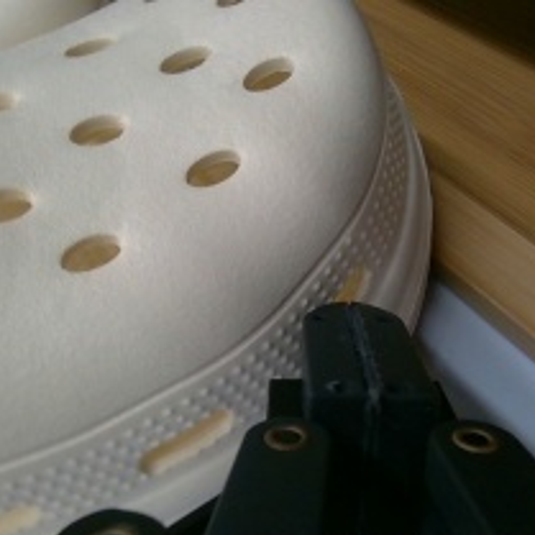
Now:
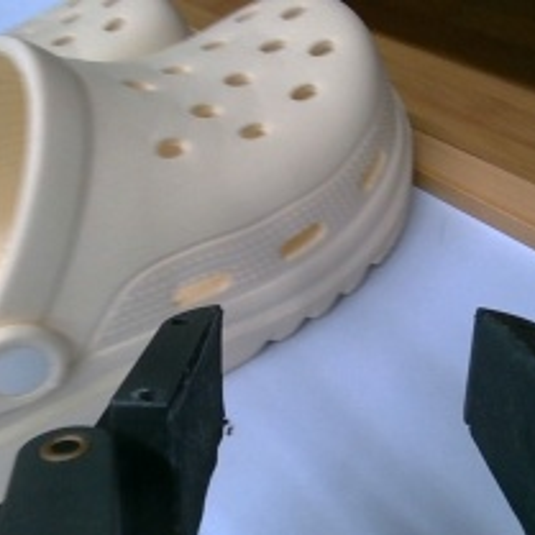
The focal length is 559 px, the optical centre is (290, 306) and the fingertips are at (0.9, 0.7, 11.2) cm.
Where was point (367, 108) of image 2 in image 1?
[329, 208]
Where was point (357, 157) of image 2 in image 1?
[303, 299]
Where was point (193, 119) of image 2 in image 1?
out of view
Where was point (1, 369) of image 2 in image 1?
out of view
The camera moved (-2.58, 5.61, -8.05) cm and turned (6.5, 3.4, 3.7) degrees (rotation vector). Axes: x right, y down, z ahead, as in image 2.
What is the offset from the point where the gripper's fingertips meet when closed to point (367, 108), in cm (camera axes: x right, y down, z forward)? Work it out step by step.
Same point in image 1: (329, 208)
Lens distortion: small
Without the rotation = (329, 208) rotated by (-6.5, -3.4, -3.7) degrees = (291, 271)
Disparity in y = 271 − 108 = 163 px
Pixels from centre = 271 − 306 = -35 px
Depth = (focal length × move down − pixels from centre × move ahead) ÷ disparity = (559 × 5.61 − (-35) × (-8.05)) ÷ 163 = (3135.99 − 281.75) ÷ 163 = 2854.24 ÷ 163 = 17.5 cm
Right of the camera = (x − centre x) × depth ÷ focal length = (367 − 290) × 17.5 ÷ 559 = 2.4 cm
Down from the camera = (y − centre y) × depth ÷ focal length = (108 − 306) × 17.5 ÷ 559 = -6.2 cm
Offset = (right, down, depth) − fingertips = (2.4, -6.2, 17.5) − (0.9, 0.7, 11.2) = (1.5, -6.9, 6.3) cm
Would the fingertips close on that exact spot? no
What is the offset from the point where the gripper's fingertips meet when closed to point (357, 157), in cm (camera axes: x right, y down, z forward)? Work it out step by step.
Same point in image 1: (303, 299)
Lens distortion: small
Without the rotation = (303, 299) rotated by (-6.5, -3.4, -3.7) degrees = (271, 363)
Disparity in y = 363 − 157 = 206 px
Pixels from centre = 363 − 306 = 57 px
Depth = (focal length × move down − pixels from centre × move ahead) ÷ disparity = (559 × 5.61 − 57 × (-8.05)) ÷ 206 = (3135.99 − (-458.85)) ÷ 206 = 3594.84 ÷ 206 = 17.5 cm
Right of the camera = (x − centre x) × depth ÷ focal length = (357 − 290) × 17.5 ÷ 559 = 2.1 cm
Down from the camera = (y − centre y) × depth ÷ focal length = (157 − 306) × 17.5 ÷ 559 = -4.7 cm
Offset = (right, down, depth) − fingertips = (2.1, -4.7, 17.5) − (0.9, 0.7, 11.2) = (1.2, -5.4, 6.3) cm
Would the fingertips close on that exact spot? no
